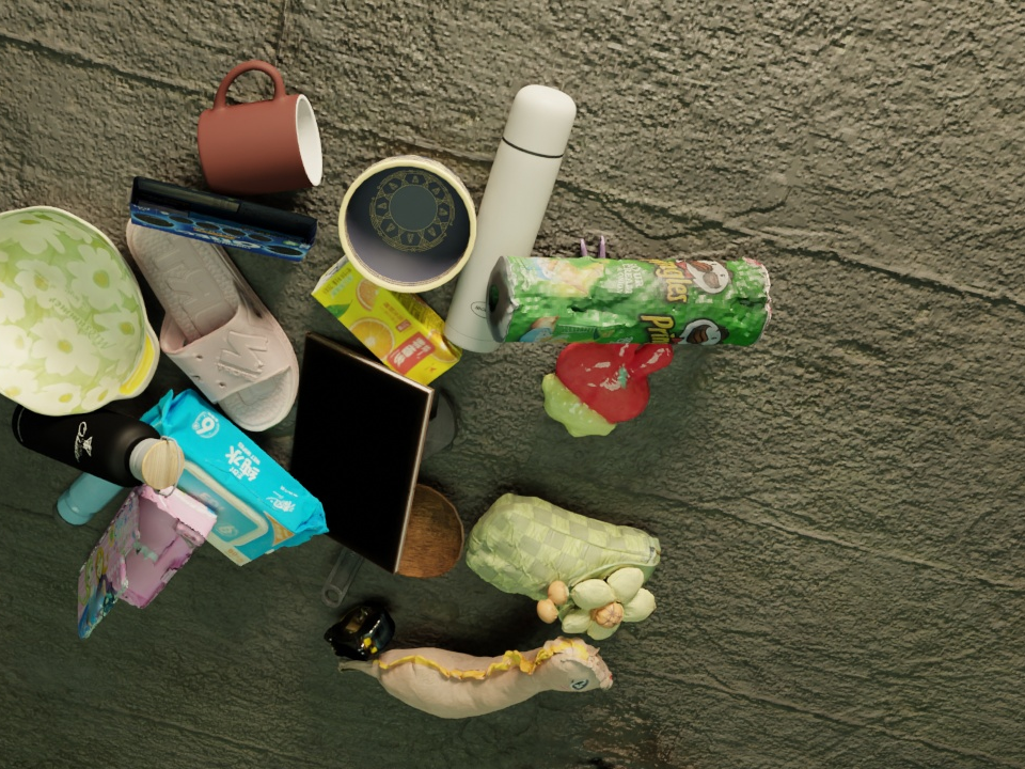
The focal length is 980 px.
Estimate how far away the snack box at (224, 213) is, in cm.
81.8
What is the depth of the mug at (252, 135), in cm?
79.1
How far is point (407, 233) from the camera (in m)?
0.79
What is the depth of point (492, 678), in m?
0.98
